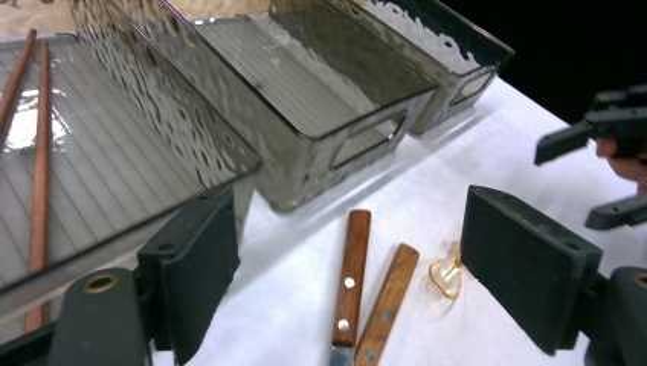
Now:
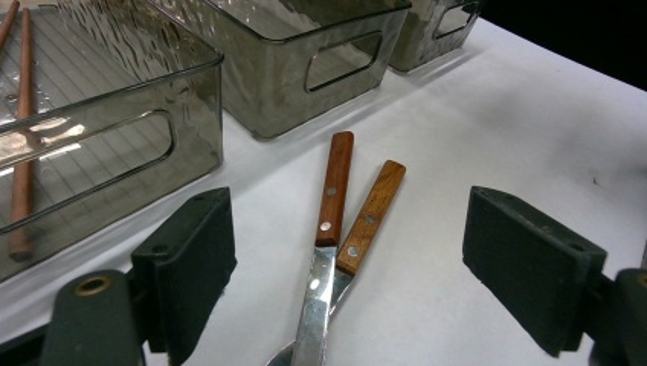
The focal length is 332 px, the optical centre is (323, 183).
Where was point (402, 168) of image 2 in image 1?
[416, 254]
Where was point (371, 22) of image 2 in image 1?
[401, 104]
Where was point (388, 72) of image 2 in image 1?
[405, 137]
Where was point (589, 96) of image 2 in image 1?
[588, 170]
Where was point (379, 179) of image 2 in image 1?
[394, 266]
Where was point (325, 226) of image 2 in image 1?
[343, 325]
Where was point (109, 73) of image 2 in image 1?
[127, 123]
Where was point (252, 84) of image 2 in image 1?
[280, 165]
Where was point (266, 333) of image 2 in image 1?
out of view
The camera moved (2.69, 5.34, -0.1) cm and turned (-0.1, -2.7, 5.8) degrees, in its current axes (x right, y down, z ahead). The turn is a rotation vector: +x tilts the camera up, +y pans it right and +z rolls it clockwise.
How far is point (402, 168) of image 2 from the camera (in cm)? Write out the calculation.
In image 1: (416, 254)
Lens distortion: small
Without the rotation = (416, 254) rotated by (0.1, 2.7, -5.8) degrees = (440, 244)
Parallax in y = 244 - 168 = 76 px
Pixels from centre = 244 - 183 = 61 px
Depth = (focal length * move down - pixels from centre * move ahead) / parallax = (332 * 5.34 - 61 * (-0.1)) / 76 = (1772.88 - (-6.1)) / 76 = 1778.98 / 76 = 23.4 cm
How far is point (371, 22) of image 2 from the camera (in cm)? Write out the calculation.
In image 1: (401, 104)
Lens distortion: small
Without the rotation = (401, 104) rotated by (0.1, 2.7, -5.8) degrees = (409, 94)
Parallax in y = 94 - 22 = 72 px
Pixels from centre = 94 - 183 = -89 px
Depth = (focal length * move down - pixels from centre * move ahead) / parallax = (332 * 5.34 - (-89) * (-0.1)) / 72 = (1772.88 - 8.9) / 72 = 1763.98 / 72 = 24.5 cm
